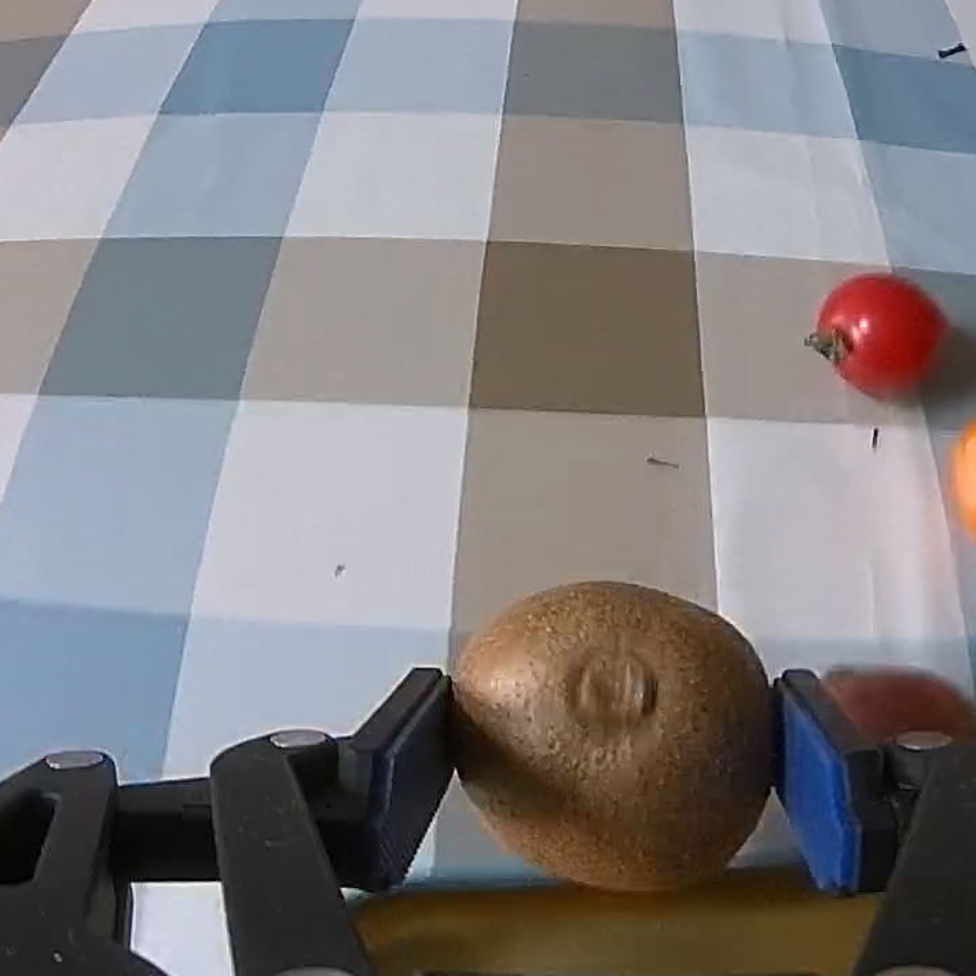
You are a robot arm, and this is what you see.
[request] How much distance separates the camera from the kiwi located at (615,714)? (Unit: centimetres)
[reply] 12.9
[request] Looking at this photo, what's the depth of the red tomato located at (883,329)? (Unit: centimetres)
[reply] 26.5
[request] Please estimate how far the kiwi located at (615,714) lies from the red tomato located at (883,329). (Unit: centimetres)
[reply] 16.7
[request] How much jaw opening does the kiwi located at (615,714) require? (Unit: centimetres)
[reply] 4.3
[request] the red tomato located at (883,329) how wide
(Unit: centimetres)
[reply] 3.3
